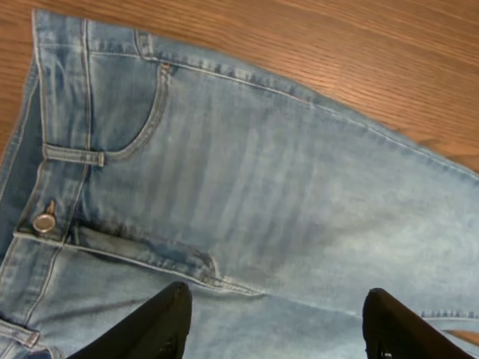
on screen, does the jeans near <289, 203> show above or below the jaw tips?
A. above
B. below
A
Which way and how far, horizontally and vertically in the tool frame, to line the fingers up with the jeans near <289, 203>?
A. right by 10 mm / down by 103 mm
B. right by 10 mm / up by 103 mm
A
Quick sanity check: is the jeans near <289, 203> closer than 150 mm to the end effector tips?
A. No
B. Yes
A
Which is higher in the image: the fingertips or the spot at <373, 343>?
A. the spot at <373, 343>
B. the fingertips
B
